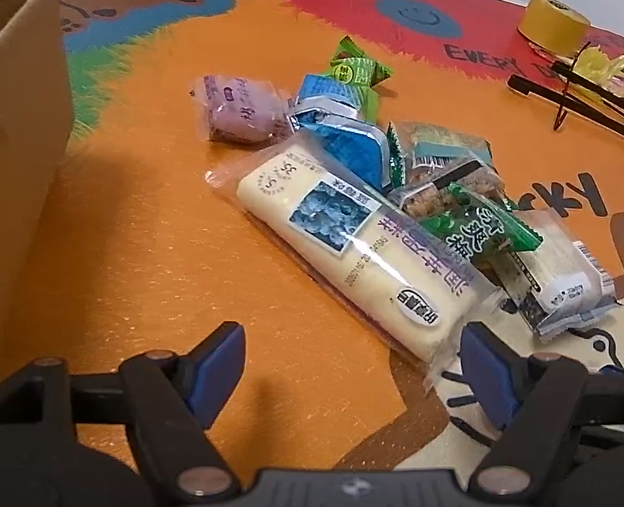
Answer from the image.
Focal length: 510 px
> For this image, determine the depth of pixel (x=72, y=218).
The depth is 22.0 centimetres.
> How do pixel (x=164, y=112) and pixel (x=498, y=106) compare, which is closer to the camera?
That's pixel (x=164, y=112).
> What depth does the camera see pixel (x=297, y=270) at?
Its depth is about 23.4 centimetres.
